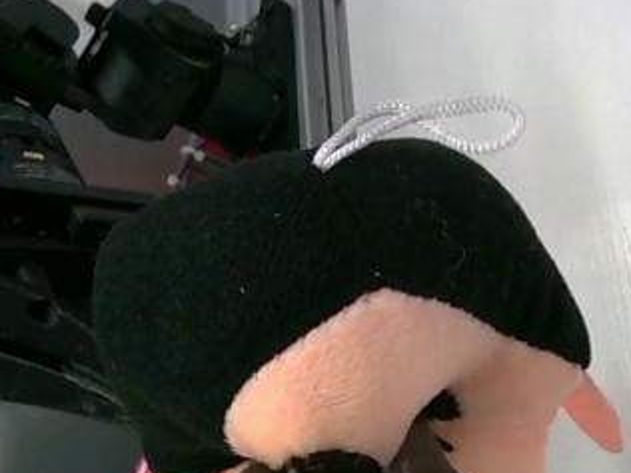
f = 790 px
[request] Is pixel x=574, y=180 more distant from the camera than 560 mm?
[reply] Nope
[request] Estimate depth: pixel x=162, y=290. In millimetres, please. Roughly is fine.
[reply] 123
[request] How far would I have to move to get from pixel x=496, y=410 to pixel x=360, y=240 in a straight line, in millimetres? Roughly is fine.
[reply] 42
[request] Along the viewing direction, how far away is pixel x=270, y=76, in millimetres? Roughly is fine.
[reply] 607
[request] Please tell me the depth of pixel x=496, y=410 as seen from the camera. In millimetres, please. Roughly is fine.
[reply] 136
[request] Depth of pixel x=360, y=240 from the viewer, in millimetres? Roughly is fine.
[reply] 120
